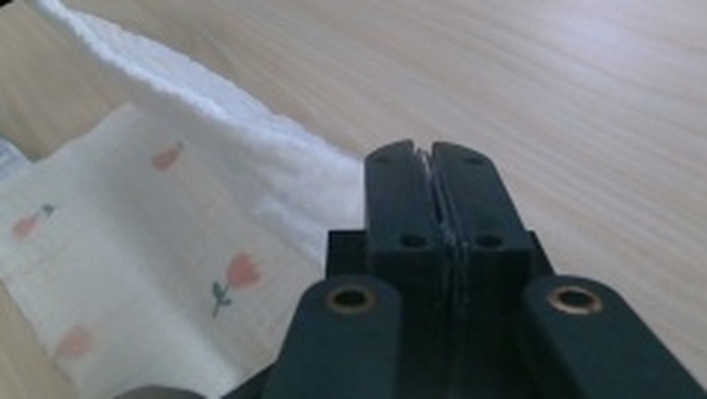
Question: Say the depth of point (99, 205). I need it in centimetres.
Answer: 32.7 centimetres from the camera.

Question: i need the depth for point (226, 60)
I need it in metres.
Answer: Depth: 0.390 metres.

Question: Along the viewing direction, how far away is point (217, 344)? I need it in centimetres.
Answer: Estimated at 25.2 centimetres.

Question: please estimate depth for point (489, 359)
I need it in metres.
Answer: Somewhere near 0.080 metres.

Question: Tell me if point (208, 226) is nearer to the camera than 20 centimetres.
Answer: no

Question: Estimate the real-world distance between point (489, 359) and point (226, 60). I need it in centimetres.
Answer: My estimate is 34.1 centimetres.

